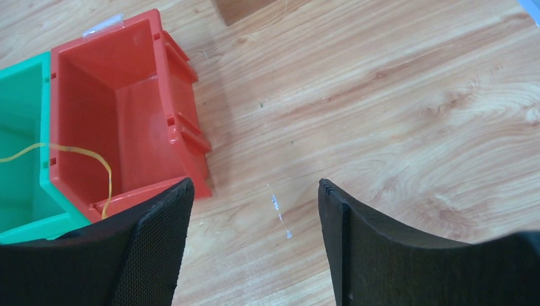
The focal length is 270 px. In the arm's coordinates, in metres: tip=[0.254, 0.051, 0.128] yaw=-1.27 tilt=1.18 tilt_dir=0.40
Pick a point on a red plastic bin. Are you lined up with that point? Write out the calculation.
Red plastic bin: at (124, 111)
Spot straight below the gripper: (290, 209)
Gap right in the picture ~ -0.197 m
Gap up in the picture ~ 0.117 m
Picture right, in the arm's axes = (cos(yaw), sin(yaw)) = (cos(-1.27), sin(-1.27)) = (0.296, -0.955)
Picture up, in the arm's axes = (-sin(yaw), cos(yaw)) = (0.955, 0.296)
Move = gap right * picture right + gap up * picture up = -0.197 * (0.296, -0.955) + 0.117 * (0.955, 0.296) = (0.053, 0.223) m
New position = tip + move = (0.254, 0.051) + (0.053, 0.223) = (0.307, 0.274) m
Length of the move = sqrt(0.053**2 + 0.223**2) = 0.229 m
Lined up (within 0.02 m)? 0.229 >= 0.02, so no
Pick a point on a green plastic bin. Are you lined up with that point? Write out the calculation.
Green plastic bin: at (27, 87)
Spot straight below the gripper: (290, 209)
Gap right in the picture ~ -0.279 m
Gap up in the picture ~ 0.129 m
Picture right, in the arm's axes = (cos(yaw), sin(yaw)) = (cos(-1.27), sin(-1.27)) = (0.296, -0.955)
Picture up, in the arm's axes = (-sin(yaw), cos(yaw)) = (0.955, 0.296)
Move = gap right * picture right + gap up * picture up = -0.279 * (0.296, -0.955) + 0.129 * (0.955, 0.296) = (0.041, 0.305) m
New position = tip + move = (0.254, 0.051) + (0.041, 0.305) = (0.295, 0.356) m
Length of the move = sqrt(0.041**2 + 0.305**2) = 0.308 m
Lined up (within 0.02 m)? 0.308 >= 0.02, so no
